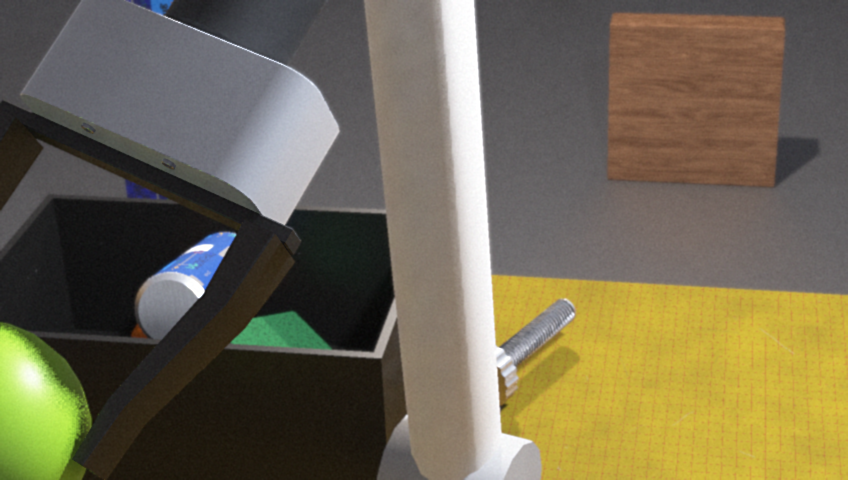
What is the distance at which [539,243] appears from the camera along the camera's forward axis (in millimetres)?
3233

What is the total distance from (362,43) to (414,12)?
11.610ft

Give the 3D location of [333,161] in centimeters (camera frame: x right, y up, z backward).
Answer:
(-20.4, 17.7, -361.2)

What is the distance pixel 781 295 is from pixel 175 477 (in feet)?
1.68

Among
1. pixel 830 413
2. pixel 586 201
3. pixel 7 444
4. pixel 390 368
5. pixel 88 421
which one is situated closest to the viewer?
pixel 7 444

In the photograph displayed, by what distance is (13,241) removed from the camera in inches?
45.63

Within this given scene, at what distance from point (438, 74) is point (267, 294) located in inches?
9.50

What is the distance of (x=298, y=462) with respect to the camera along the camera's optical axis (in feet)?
3.45

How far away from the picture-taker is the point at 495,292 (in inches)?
51.43

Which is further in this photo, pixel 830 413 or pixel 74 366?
pixel 830 413

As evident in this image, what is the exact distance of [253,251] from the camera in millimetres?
526

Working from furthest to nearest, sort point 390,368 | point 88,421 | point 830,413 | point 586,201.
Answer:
1. point 586,201
2. point 830,413
3. point 390,368
4. point 88,421

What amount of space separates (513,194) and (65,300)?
223.2cm

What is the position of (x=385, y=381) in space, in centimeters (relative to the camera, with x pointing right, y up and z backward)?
(-2.4, -9.0, -101.8)

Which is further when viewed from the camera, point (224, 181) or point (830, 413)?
point (830, 413)

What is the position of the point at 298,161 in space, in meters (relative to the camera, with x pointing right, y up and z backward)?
(-0.043, 0.027, -0.549)

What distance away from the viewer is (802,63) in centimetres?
400.9

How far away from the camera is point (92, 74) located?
1.804 ft

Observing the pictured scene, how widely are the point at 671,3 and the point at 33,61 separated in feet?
5.68

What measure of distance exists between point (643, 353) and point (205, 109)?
73.3cm

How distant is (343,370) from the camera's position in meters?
1.01

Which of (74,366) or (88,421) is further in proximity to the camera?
(74,366)

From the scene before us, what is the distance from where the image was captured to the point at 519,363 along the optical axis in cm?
117.4
